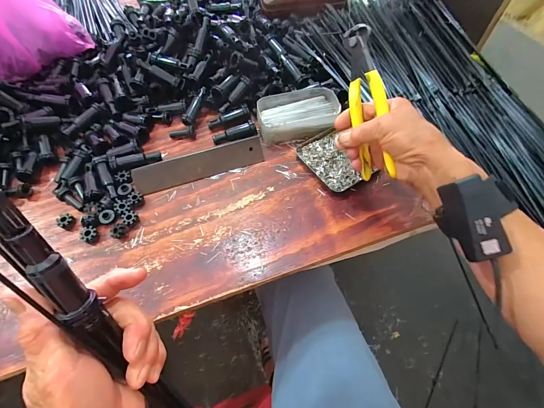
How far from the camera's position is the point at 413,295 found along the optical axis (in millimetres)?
977

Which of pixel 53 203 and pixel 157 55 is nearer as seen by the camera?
pixel 53 203

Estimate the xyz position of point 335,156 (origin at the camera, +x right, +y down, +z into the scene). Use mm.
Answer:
(90, -68, 422)

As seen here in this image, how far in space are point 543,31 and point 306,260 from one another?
145.2 cm

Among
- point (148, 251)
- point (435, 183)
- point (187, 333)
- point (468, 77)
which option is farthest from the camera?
point (187, 333)

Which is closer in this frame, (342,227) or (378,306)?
(342,227)

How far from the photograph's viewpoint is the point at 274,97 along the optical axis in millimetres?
448

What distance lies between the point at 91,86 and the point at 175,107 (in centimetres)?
13.2

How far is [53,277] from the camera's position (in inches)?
6.85

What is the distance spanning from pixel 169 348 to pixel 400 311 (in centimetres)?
75.9

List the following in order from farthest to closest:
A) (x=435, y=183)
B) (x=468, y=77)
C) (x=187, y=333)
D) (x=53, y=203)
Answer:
(x=187, y=333) > (x=468, y=77) > (x=53, y=203) > (x=435, y=183)

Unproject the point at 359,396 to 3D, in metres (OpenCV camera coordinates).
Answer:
(0.116, 0.254, 0.391)

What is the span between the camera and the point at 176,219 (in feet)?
1.238

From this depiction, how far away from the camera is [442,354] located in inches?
35.68

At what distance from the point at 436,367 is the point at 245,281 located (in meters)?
0.881

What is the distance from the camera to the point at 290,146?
17.26 inches

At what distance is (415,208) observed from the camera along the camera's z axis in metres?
0.382

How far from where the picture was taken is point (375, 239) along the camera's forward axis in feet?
1.197

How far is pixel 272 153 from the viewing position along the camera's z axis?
432mm

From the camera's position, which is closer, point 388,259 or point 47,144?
point 47,144

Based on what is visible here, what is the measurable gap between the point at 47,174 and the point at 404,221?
0.483 metres

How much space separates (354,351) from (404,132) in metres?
0.310

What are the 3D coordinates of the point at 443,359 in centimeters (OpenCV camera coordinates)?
(52.3, 47.2, 90.5)
